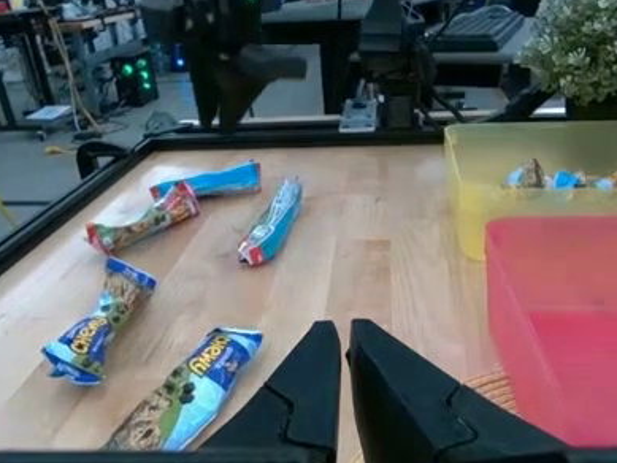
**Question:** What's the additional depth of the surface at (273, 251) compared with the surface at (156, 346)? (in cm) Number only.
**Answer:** 10.2

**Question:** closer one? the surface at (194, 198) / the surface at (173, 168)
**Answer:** surface at (194, 198)

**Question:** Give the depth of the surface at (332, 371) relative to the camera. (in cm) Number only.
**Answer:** 8.0

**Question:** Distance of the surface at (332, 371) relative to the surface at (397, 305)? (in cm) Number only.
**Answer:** 31.9

